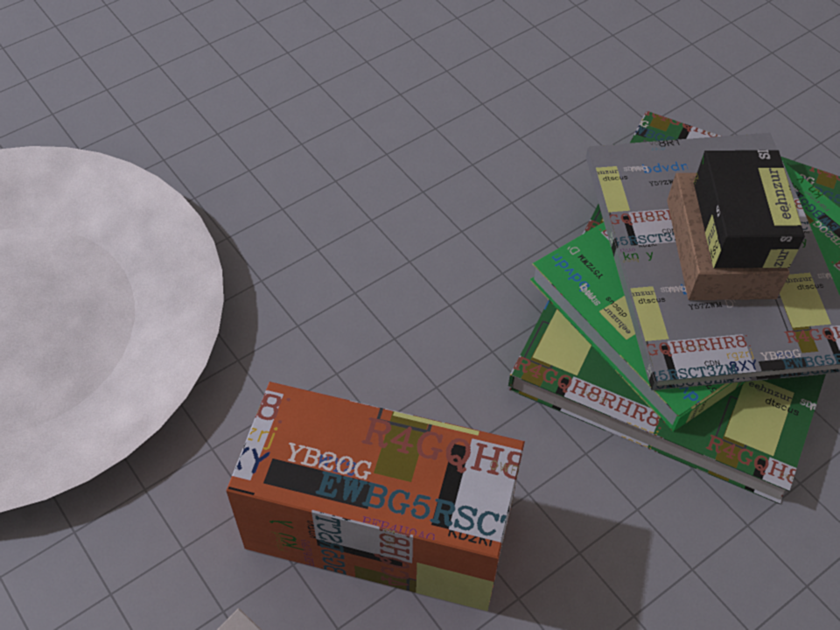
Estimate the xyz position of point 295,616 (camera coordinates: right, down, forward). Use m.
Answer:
(-0.063, 0.152, 0.526)

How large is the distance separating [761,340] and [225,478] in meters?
0.304

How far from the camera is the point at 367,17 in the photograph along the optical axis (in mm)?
788

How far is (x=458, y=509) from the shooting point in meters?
0.482

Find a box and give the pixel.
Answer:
[375, 493]

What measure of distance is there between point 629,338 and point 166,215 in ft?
0.967

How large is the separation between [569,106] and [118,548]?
0.423 meters

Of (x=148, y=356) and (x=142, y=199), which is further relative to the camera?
(x=142, y=199)

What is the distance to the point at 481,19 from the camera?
0.788 metres

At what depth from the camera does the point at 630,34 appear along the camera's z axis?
0.781 meters

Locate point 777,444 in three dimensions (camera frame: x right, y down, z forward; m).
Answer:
(0.195, 0.070, 0.566)

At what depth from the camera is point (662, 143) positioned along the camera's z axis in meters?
0.656

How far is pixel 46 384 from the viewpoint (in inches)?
23.46

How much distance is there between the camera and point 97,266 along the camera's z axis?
2.115 feet

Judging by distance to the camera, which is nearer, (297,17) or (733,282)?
(733,282)

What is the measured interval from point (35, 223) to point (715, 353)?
0.424 metres

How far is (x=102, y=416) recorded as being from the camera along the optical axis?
1.894 ft

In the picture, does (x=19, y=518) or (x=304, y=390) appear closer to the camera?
(x=304, y=390)
